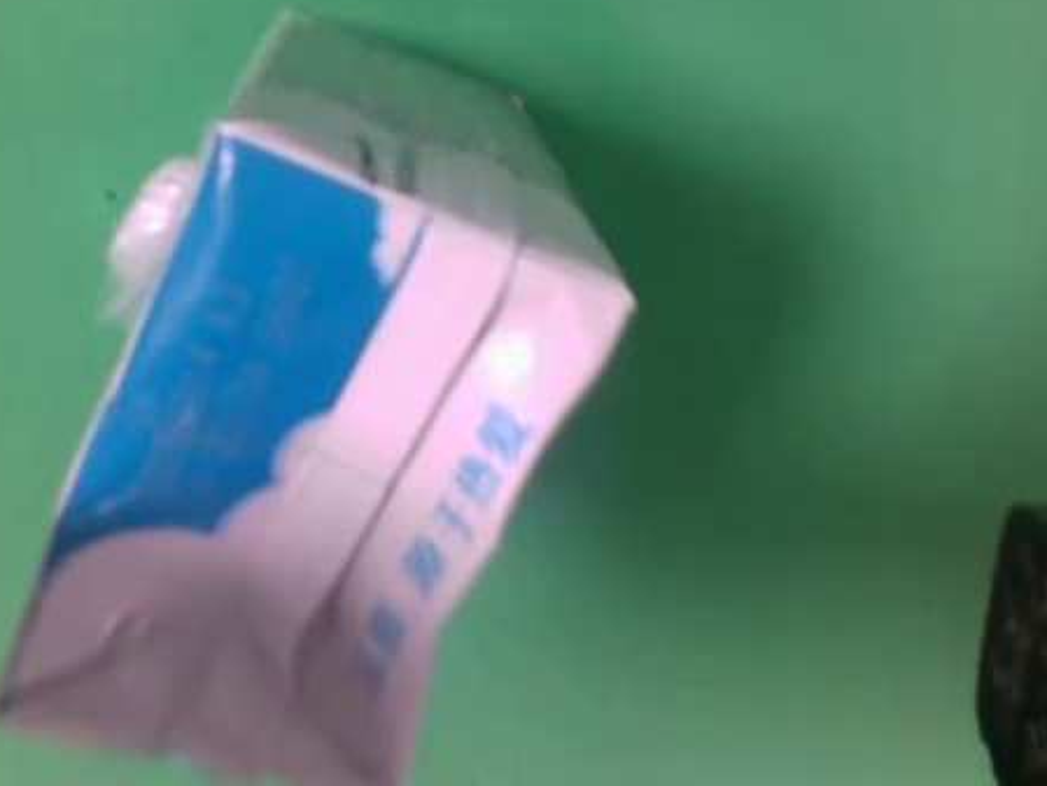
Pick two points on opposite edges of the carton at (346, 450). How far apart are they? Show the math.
Physical span ≈ 4.0 cm
Edges: (129, 346), (503, 526)
Span in pixels = √((503 - 129)² + (526 - 346)²) = 415 px
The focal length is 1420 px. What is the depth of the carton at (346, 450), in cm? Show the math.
Depth = focal length × physical span / span in pixels = 1420 × 4.0 / 415 = 13.7 cm
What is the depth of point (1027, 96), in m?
0.237
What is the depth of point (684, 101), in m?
0.235
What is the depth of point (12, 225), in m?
0.236
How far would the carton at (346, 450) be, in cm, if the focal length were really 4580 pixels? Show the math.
Depth = focal length × physical span / span in pixels = 4580 × 4.0 / 415 = 44.1 cm
